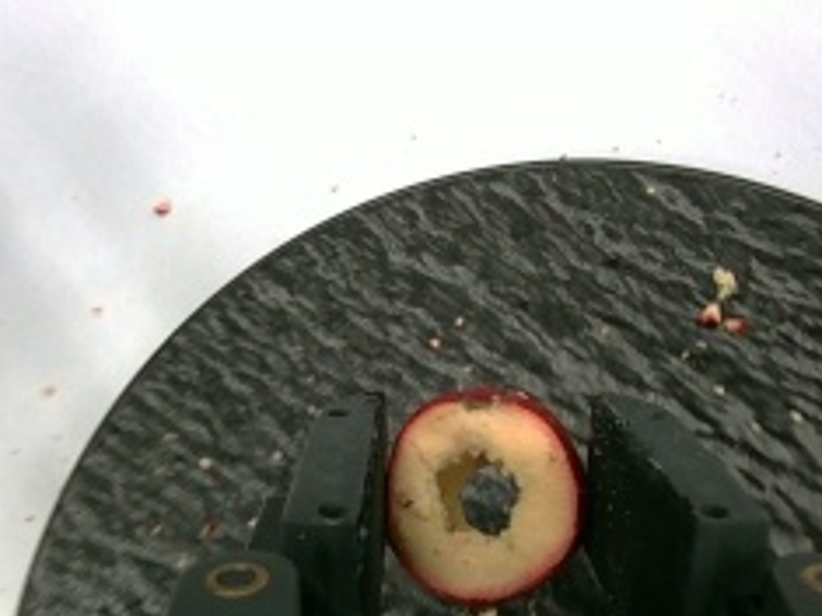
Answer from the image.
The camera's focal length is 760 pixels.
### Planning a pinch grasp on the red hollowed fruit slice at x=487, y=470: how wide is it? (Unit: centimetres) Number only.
2.1

